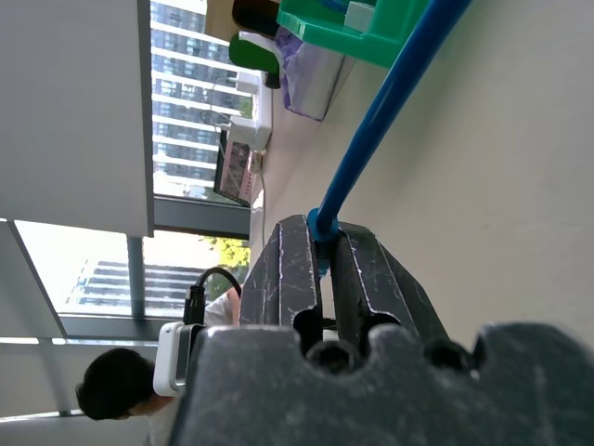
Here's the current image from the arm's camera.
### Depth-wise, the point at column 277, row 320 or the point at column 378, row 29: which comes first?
the point at column 277, row 320

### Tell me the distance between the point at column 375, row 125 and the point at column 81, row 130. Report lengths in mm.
1039mm

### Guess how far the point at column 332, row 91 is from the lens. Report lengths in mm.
366mm

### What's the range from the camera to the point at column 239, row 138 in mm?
680mm

